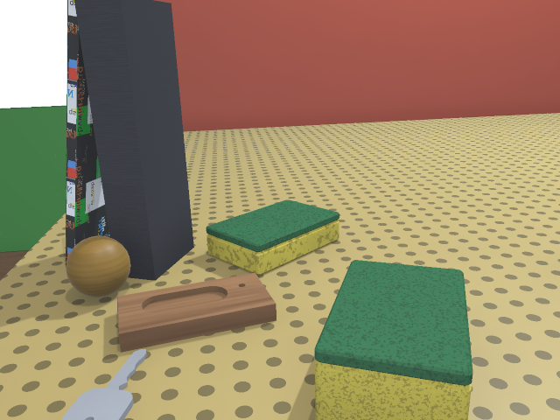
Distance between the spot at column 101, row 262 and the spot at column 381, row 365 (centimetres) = 19.3
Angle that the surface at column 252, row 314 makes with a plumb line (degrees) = 0
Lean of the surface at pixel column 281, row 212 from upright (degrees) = 90
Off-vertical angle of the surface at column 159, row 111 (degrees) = 0
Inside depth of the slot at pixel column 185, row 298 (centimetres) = 0.4
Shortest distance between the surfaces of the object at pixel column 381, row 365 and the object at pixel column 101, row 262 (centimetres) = 14.6
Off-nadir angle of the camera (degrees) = 72
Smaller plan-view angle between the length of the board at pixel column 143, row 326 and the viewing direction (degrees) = 72
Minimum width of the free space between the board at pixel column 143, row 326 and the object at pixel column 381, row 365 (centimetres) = 4.2
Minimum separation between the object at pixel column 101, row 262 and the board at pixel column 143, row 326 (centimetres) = 1.4
